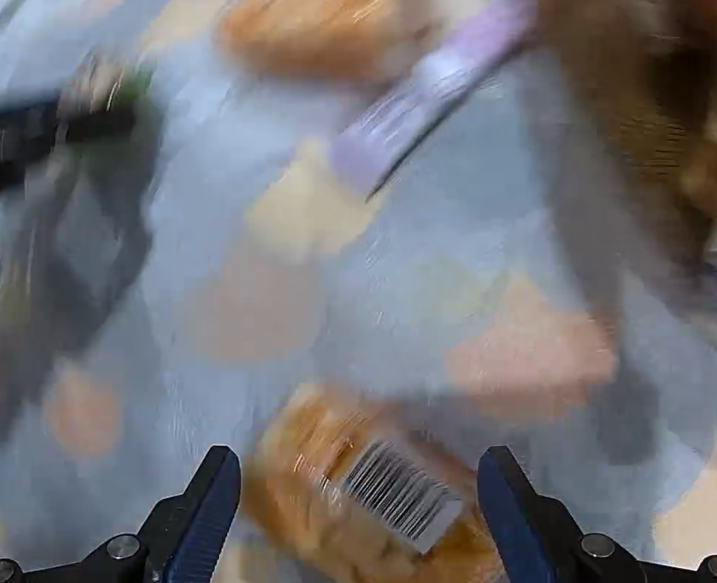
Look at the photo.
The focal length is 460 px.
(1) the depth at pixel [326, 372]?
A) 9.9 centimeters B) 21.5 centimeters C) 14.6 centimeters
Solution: C)
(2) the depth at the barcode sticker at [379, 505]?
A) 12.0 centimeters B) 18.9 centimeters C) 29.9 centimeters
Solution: A)
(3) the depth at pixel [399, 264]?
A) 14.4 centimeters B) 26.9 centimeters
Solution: A)
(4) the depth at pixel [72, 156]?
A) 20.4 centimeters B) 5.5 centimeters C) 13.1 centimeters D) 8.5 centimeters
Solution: A)
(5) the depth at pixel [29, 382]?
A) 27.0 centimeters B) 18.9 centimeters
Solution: B)
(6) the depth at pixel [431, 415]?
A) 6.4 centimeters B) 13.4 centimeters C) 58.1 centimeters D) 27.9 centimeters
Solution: B)
